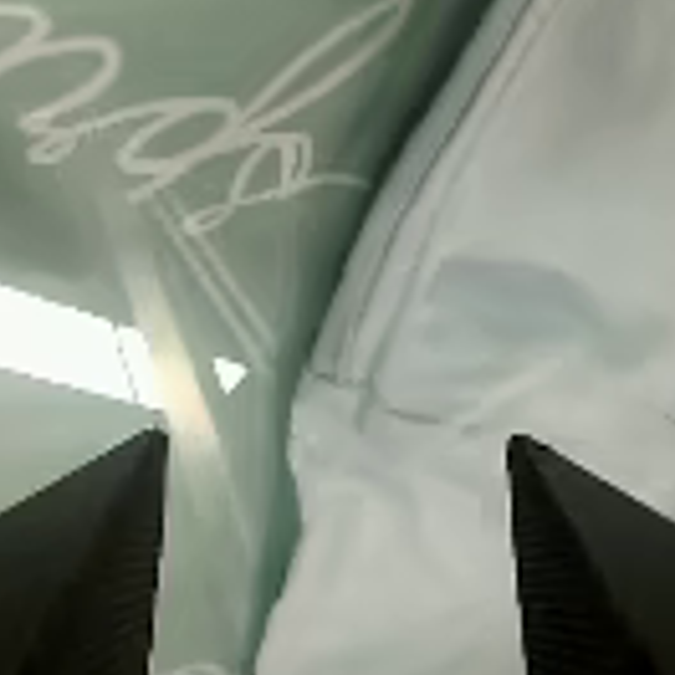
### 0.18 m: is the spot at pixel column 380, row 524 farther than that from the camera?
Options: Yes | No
Yes

